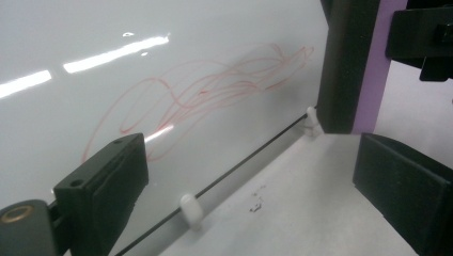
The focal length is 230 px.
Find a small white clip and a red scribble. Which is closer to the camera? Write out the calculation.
Small white clip: pixel (189, 205), depth ≈ 16.9 cm
Red scribble: pixel (205, 85), depth ≈ 19.1 cm
Depths: 16.9 < 19.1
Closer to the camera: small white clip
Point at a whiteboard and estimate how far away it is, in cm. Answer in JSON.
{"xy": [189, 72], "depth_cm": 18.3}
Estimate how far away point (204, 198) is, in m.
0.205
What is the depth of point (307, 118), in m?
0.261
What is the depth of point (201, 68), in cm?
18.9
